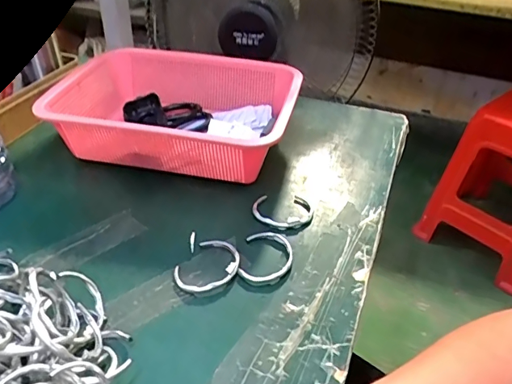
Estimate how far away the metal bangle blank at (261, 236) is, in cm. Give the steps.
Opposite edges: (238, 267), (291, 267)
Physical size: about 5.3 cm
Size in the image = 291 - 238 = 53 px
Focal length: about 450 px
Depth = focal length * physical size / size in the image = 450 * 5.3 / 53 = 45.0 cm
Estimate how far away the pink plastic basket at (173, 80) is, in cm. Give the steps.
Opposite edges: (41, 96), (286, 128)
Physical size: about 32.8 cm
Size in the image = sqrt((286 - 41)^2 + (128 - 96)^2) = 247 px
Depth = focal length * physical size / size in the image = 450 * 32.8 / 247 = 59.8 cm
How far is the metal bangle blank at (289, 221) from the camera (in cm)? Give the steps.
Opposite edges: (251, 212), (313, 213)
Physical size: about 6.9 cm
Size in the image = sqrt((313 - 251)^2 + (213 - 212)^2) = 62 px
Depth = focal length * physical size / size in the image = 450 * 6.9 / 62 = 50.1 cm
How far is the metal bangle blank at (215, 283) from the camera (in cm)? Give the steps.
Opposite edges: (174, 267), (238, 267)
Physical size: about 6.3 cm
Size in the image = 238 - 174 = 64 px
Depth = focal length * physical size / size in the image = 450 * 6.3 / 64 = 44.3 cm
